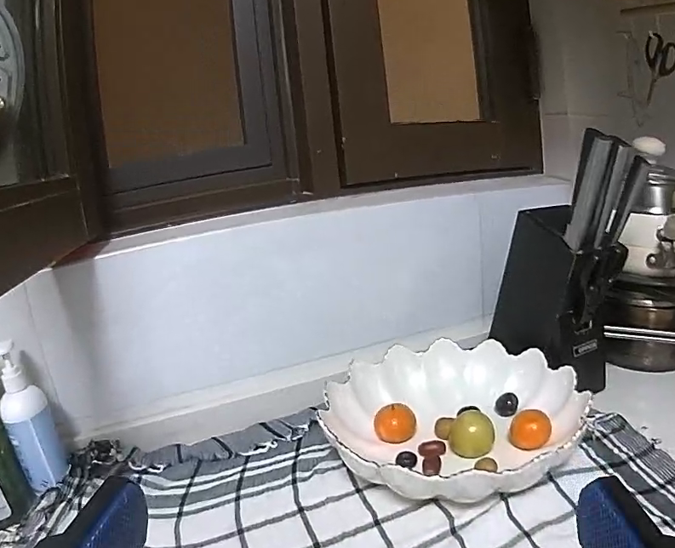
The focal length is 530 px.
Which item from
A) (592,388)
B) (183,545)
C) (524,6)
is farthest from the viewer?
(524,6)

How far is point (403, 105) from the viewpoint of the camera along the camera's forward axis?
0.716 metres

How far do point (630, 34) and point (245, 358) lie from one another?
71.1cm

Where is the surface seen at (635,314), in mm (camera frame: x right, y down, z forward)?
(397, 46, 617)

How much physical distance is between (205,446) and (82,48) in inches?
21.52

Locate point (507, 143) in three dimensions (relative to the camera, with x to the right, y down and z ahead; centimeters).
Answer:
(26.3, -21.0, 77.5)

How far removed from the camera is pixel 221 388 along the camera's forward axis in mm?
617

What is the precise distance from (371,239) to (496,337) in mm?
217

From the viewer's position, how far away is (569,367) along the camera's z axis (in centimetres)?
52.6

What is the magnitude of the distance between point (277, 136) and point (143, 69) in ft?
0.708

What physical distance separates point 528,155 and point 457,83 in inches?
6.47

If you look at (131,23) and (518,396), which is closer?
(518,396)

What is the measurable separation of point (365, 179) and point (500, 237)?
0.689 ft

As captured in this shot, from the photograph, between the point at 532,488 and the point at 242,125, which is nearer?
the point at 532,488

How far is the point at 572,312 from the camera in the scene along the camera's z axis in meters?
0.564

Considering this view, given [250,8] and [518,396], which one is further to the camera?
[250,8]

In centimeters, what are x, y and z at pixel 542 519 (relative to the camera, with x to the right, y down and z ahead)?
(18.1, 21.3, 39.8)

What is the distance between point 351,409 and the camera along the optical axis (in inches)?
22.25

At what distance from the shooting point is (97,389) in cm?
56.0

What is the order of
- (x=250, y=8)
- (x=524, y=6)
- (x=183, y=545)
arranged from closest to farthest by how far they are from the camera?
(x=183, y=545)
(x=250, y=8)
(x=524, y=6)

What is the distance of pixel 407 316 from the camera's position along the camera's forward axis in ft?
2.274

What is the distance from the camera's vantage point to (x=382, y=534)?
0.414m

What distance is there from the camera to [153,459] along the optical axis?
0.544m
